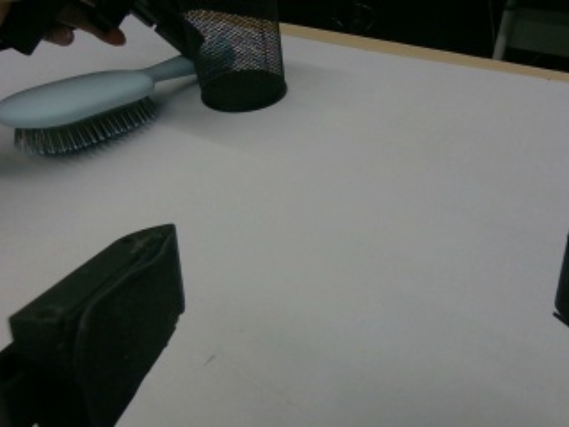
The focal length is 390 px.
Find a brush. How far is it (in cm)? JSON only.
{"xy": [72, 112], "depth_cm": 27.5}
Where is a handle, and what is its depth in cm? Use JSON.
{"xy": [175, 66], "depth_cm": 37.0}
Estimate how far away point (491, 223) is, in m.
0.23
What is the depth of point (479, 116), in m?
0.33
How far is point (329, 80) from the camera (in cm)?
39.4
